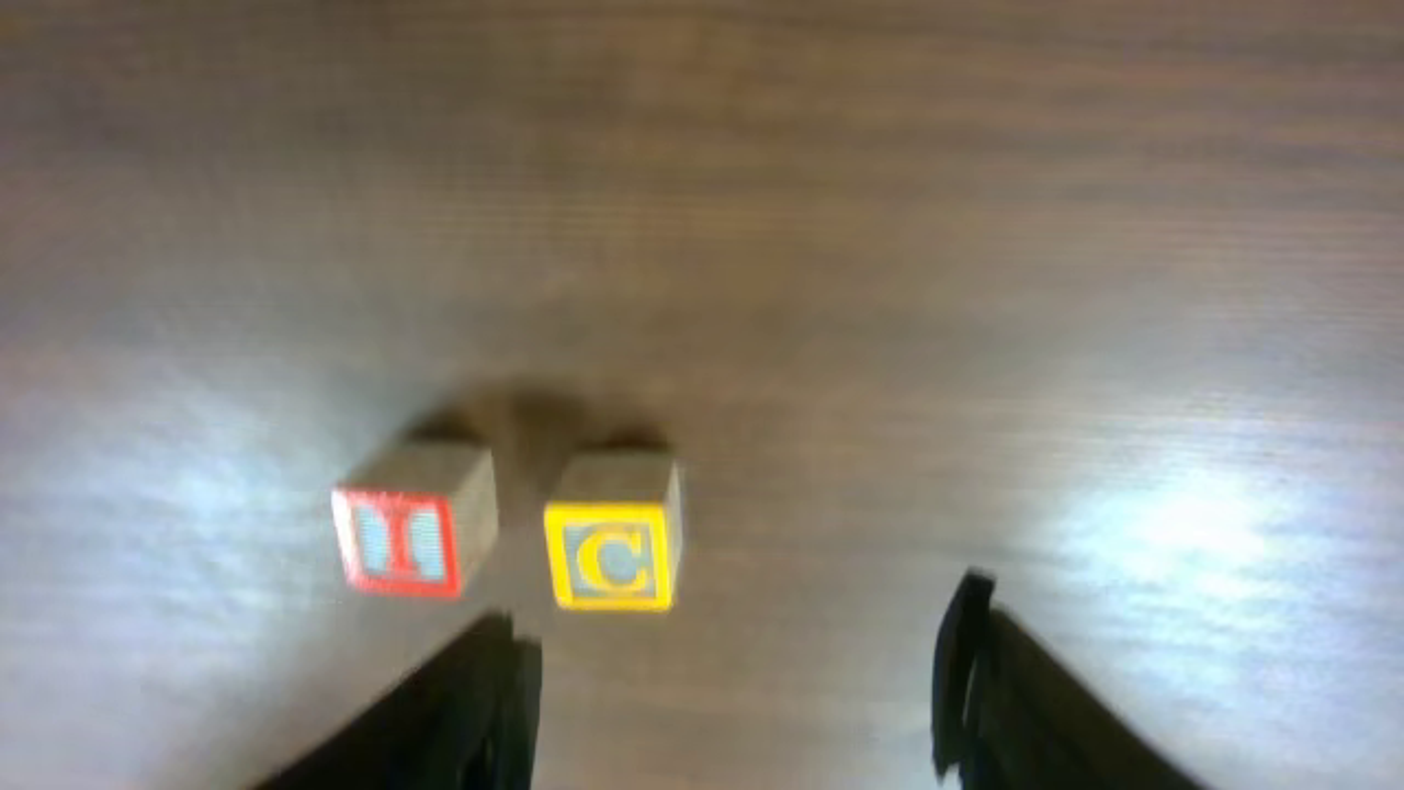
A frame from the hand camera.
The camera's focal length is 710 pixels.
Any idea how wide the block near (417, 501) is (cm)?
Answer: 4.0
